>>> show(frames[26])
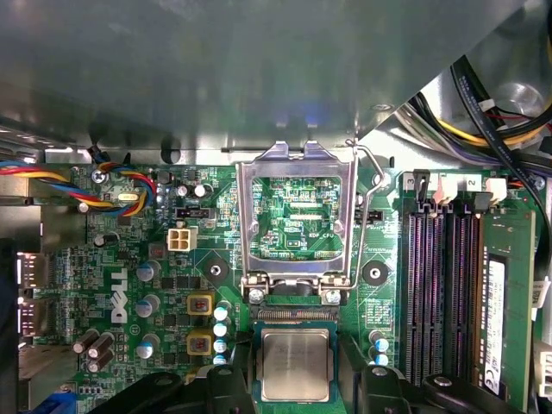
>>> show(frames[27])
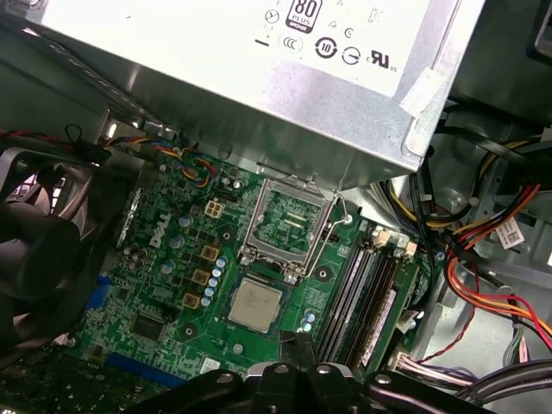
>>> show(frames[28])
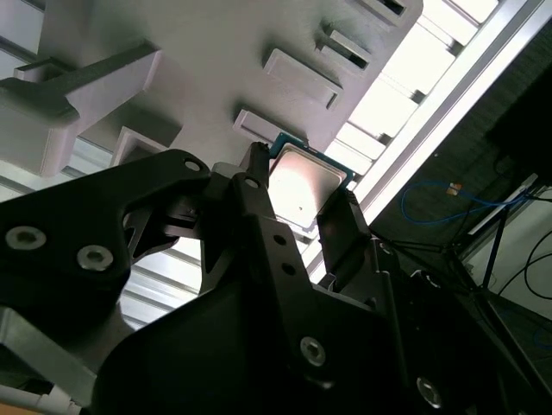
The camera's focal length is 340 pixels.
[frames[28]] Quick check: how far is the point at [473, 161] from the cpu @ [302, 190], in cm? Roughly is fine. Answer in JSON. {"value_cm": 129}
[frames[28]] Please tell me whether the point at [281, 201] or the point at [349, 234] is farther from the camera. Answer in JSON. {"value": "point at [281, 201]"}
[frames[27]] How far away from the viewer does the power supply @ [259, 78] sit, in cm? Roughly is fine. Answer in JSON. {"value_cm": 11}
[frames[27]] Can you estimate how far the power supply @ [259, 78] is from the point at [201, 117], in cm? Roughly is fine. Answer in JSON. {"value_cm": 6}
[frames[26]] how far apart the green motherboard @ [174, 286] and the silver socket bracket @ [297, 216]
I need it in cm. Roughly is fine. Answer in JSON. {"value_cm": 7}
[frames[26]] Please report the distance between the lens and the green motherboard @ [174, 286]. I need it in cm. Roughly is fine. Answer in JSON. {"value_cm": 16}
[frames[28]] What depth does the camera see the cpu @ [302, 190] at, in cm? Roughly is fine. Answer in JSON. {"value_cm": 15}
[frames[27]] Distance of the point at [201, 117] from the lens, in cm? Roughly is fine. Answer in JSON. {"value_cm": 16}
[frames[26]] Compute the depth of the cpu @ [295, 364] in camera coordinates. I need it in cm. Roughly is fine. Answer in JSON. {"value_cm": 15}
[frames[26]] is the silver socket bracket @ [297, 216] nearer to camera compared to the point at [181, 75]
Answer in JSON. {"value": false}
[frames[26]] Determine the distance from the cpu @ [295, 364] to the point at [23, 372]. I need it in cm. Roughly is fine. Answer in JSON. {"value_cm": 11}
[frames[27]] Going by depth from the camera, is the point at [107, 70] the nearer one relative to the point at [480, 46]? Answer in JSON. {"value": true}
